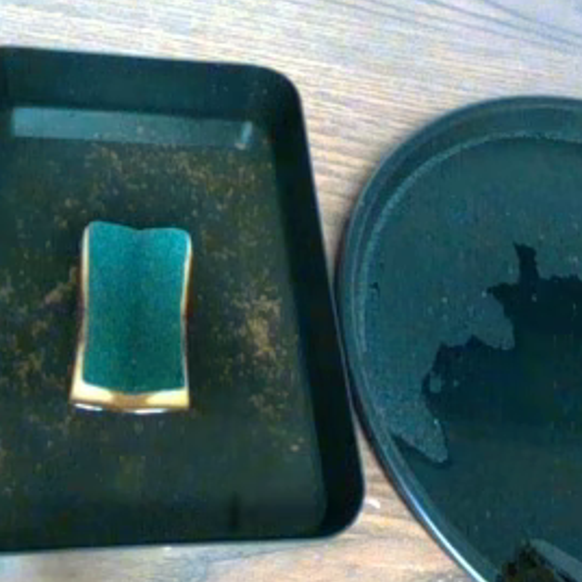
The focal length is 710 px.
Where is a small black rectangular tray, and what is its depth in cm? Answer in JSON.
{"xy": [122, 140], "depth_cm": 41.3}
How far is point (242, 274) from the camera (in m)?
0.39
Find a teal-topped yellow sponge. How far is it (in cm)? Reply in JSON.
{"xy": [135, 261], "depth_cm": 34.7}
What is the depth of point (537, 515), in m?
0.35
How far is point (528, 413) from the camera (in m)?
0.38
